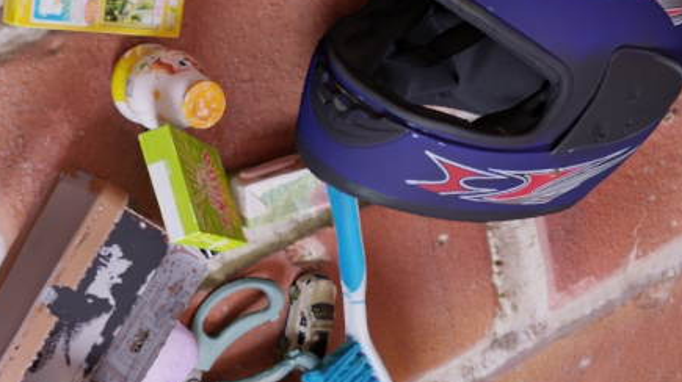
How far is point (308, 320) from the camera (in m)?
1.262
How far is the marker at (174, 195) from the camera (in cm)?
118.2
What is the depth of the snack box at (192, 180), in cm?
110.8
